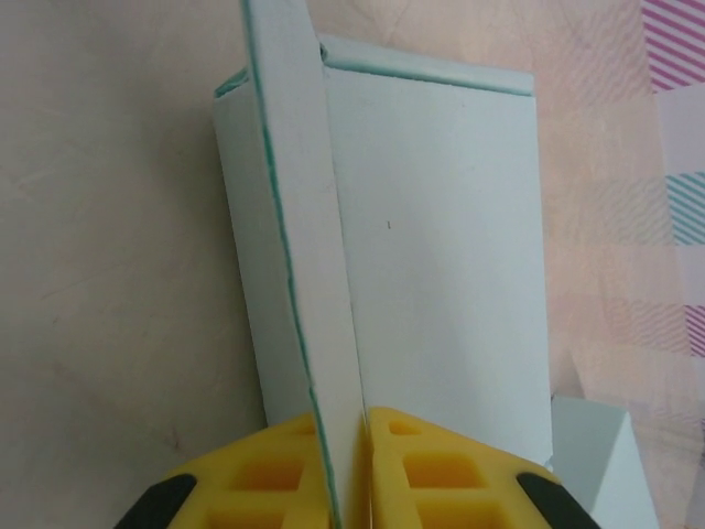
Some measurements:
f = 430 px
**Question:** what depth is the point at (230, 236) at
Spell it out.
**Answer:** Twelve centimetres

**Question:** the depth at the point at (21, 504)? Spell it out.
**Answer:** Nine centimetres

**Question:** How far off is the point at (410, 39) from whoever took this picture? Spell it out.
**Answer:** Seventeen centimetres

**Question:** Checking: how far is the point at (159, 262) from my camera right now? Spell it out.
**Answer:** Eleven centimetres

